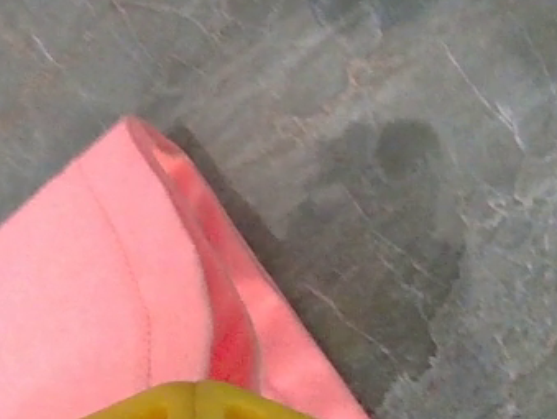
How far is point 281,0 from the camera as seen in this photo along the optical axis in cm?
16.5

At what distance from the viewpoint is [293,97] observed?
0.17 metres

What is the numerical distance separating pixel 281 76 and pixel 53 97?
0.07 m

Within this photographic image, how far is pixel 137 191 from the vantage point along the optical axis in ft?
0.54

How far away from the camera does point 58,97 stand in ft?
0.58

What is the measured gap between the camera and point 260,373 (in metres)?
0.16

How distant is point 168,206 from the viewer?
0.525 feet

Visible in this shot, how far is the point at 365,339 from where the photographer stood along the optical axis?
16.8 centimetres

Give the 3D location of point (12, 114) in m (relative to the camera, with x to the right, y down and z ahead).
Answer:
(-0.077, -0.028, 0.178)

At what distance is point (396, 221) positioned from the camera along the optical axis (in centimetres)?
16.5

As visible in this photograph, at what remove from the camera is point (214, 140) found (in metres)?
0.17

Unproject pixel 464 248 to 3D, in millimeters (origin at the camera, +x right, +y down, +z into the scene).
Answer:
(44, 9, 164)

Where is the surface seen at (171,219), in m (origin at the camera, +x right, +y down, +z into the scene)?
(-0.027, 0.002, 0.159)

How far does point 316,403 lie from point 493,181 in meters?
0.07

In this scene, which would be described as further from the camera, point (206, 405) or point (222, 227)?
point (222, 227)

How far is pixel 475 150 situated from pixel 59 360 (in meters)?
0.12

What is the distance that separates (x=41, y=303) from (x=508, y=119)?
13.0 centimetres

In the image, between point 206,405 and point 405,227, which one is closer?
point 206,405

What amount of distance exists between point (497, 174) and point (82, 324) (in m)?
0.11

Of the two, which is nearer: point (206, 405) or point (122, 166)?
point (206, 405)
